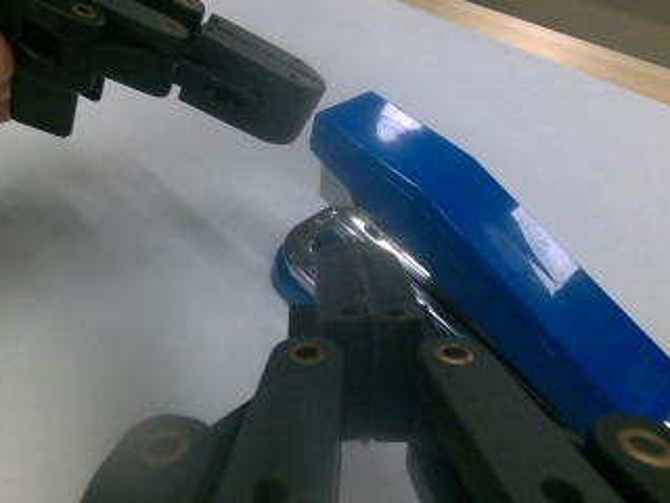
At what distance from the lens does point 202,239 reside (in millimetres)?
175

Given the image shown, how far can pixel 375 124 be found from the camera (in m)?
0.125

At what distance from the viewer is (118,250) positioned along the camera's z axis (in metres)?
0.170

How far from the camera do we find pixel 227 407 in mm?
130

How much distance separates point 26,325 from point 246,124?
10.0 centimetres

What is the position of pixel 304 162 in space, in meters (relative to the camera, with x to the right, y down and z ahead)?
(-0.014, -0.041, 0.210)

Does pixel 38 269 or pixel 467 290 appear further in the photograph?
pixel 38 269

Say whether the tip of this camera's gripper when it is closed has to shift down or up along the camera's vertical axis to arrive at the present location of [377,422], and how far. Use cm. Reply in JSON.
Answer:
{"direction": "down", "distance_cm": 2.1}

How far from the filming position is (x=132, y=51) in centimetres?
11.5

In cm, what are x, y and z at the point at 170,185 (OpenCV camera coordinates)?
(-7.2, -2.9, 19.6)

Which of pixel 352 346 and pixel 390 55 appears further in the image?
pixel 390 55

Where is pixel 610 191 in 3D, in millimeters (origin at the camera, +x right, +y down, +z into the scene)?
(119, -26, 202)

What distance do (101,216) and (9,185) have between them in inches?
2.07

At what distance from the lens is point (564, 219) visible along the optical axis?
0.189 meters

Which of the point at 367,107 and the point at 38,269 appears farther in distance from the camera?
the point at 38,269

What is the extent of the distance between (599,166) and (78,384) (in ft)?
0.751

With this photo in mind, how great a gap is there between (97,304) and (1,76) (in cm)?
7.7

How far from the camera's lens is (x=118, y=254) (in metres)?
0.169

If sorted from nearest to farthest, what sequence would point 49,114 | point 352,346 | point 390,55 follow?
point 352,346 < point 49,114 < point 390,55

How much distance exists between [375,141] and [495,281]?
0.047 metres

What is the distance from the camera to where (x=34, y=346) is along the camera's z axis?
0.464ft

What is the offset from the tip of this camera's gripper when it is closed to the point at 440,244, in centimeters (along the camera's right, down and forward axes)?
(2.3, -0.8, -0.1)

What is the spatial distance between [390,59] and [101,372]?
0.785ft

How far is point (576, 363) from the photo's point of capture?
3.90 inches

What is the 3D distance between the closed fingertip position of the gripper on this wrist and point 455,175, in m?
0.038

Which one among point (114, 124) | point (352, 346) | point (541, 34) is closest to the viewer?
point (352, 346)

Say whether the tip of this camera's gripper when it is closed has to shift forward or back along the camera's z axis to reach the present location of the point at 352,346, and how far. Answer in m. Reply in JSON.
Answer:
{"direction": "back", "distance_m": 0.045}
